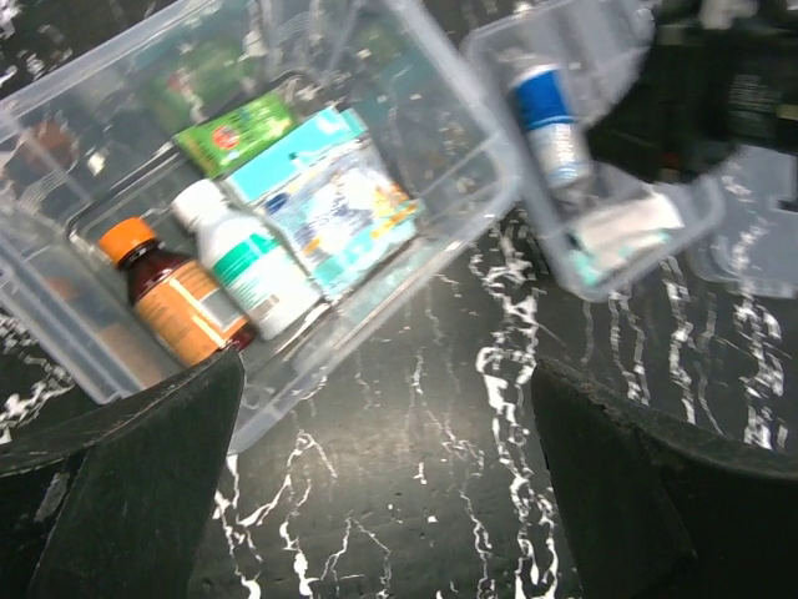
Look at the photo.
Should a centred tool travel away from or towards the right side of the frame to grab the lid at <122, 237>?
A. away from
B. towards

A.

On a round trip from its current spot to the lid and back, does the gripper's return leg head left in the camera view?
A. no
B. yes

A.

Suppose two copies of the packet at <226, 142> slid sideways at the same speed in opposite directions. Which way, right or left, is the one that exits the photo last going?
A. left
B. right

B.

